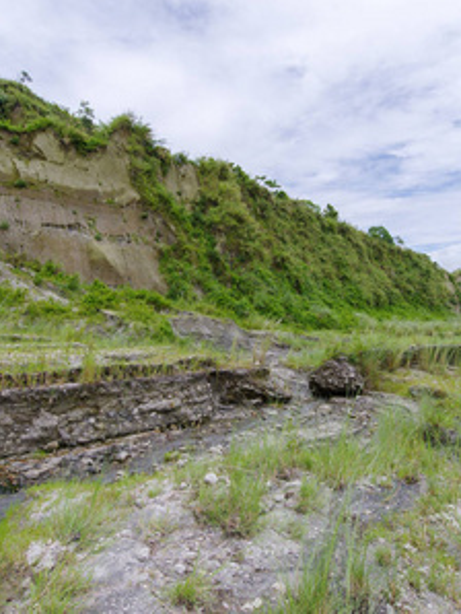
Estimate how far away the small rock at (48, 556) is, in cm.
248.8
